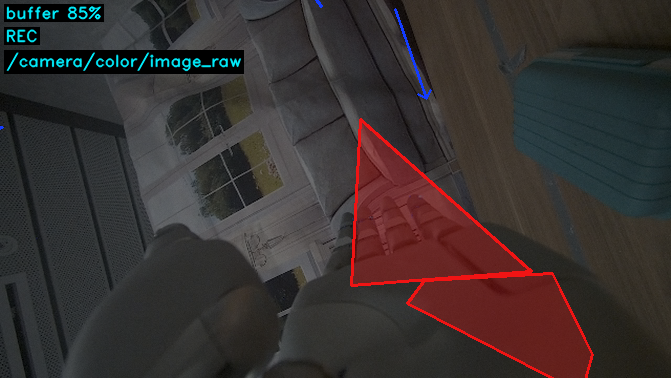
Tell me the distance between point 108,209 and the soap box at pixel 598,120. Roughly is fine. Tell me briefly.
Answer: Straight line: 174 centimeters.
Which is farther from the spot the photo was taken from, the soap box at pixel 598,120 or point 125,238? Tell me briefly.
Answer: I think point 125,238.
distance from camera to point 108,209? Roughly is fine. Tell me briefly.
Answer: Estimated at 124 centimeters.
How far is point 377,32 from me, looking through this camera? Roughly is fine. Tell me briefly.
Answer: It's roughly 60 centimeters from the lens.
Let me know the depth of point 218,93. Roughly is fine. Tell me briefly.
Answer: Roughly 67 centimeters from the viewpoint.
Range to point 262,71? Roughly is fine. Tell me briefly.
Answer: 67 centimeters or so.
